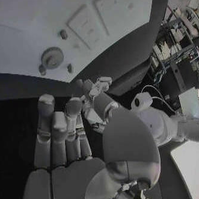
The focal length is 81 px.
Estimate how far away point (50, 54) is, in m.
0.159
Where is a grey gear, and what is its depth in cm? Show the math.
Position in the image: (51, 58)
Opposite edges: (52, 47), (52, 69)
Apparent size = 69 - 47 = 22 px
Actual size ≈ 4.9 cm
Depth = focal length · actual size / apparent size = 81 · 4.9 / 22 = 18.0 cm
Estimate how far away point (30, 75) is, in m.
0.194
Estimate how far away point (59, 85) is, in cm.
34.1
